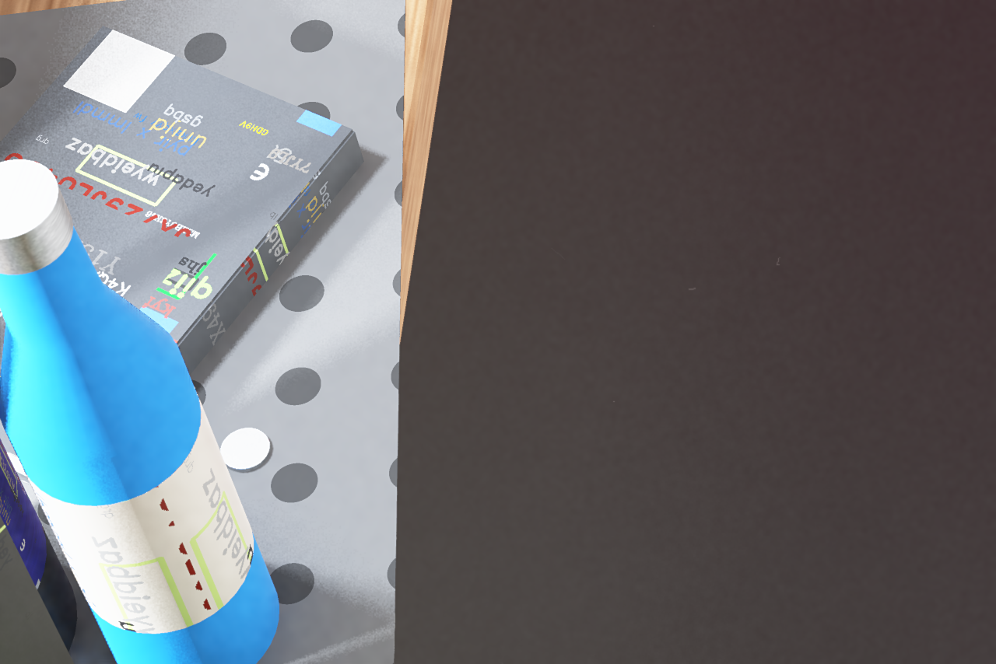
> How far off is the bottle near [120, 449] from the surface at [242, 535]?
They're about 0.09 metres apart.
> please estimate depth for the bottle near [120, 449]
1.08 metres or so.
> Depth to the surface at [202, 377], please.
1.27 metres, roughly.
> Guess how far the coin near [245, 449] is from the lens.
Estimated at 1.24 metres.
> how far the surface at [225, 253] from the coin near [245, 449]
Best guess: 0.08 metres.
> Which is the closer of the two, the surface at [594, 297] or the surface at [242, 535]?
The surface at [242, 535] is nearer.
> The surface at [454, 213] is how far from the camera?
The depth is 2.49 metres.
